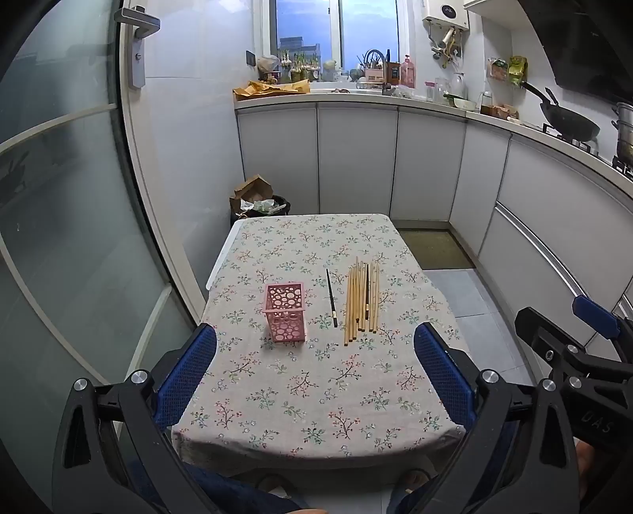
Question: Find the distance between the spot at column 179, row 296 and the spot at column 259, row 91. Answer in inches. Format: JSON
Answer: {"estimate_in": 45}

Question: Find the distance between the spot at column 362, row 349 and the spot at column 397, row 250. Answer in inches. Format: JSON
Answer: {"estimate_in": 15}

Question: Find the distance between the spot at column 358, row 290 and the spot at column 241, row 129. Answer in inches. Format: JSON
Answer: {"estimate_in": 39}

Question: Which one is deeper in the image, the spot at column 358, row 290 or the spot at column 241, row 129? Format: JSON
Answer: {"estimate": "spot at column 241, row 129"}

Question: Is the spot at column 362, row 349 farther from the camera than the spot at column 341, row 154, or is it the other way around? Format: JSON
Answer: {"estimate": "spot at column 341, row 154"}

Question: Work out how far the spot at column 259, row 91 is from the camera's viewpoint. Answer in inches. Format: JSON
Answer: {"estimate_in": 42}

